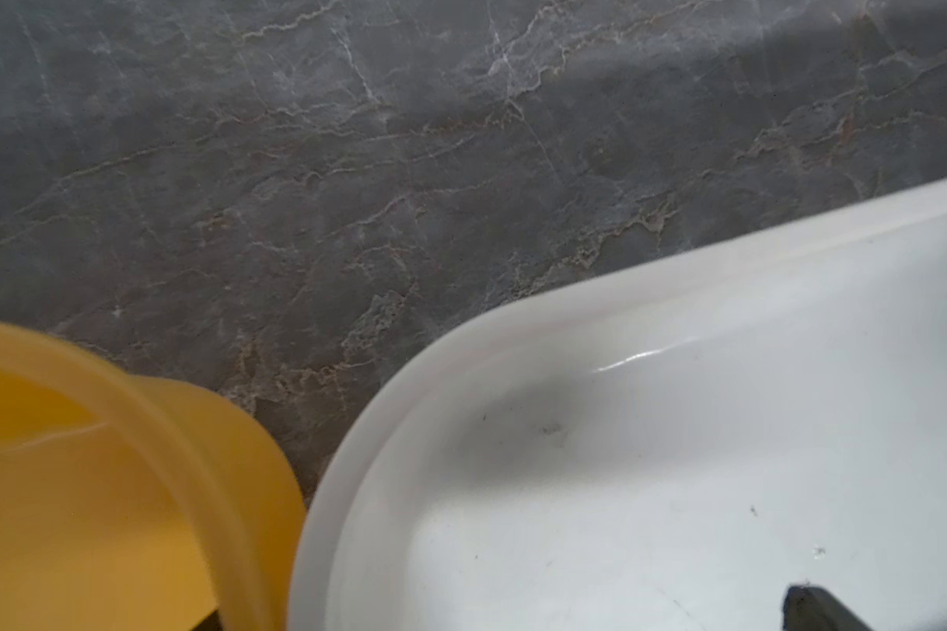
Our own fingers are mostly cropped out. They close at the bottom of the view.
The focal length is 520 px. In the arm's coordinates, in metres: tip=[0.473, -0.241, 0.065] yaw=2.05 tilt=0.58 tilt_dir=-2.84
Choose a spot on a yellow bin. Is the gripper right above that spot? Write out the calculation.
Yellow bin: pixel (3, 489)
Where the gripper would land: (500, 545)
Error right in the image ≈ -0.125 m
Error up in the image ≈ 0.017 m
Image right, in the arm's axes = (cos(yaw), sin(yaw)) = (cos(2.05), sin(2.05)) = (-0.461, 0.887)
Image up, in the arm's axes = (-sin(yaw), cos(yaw)) = (-0.887, -0.461)
Move = error right * image right + error up * image up = -0.125 * (-0.461, 0.887) + 0.017 * (-0.887, -0.461) = (0.043, -0.119) m
Goal = tip + move = (0.473, -0.241) + (0.043, -0.119) = (0.516, -0.360) m
Length of the move = sqrt(0.043^2 + (-0.119)^2) = 0.127 m
Lined up (within 0.02 m)? 0.127 >= 0.02, so no
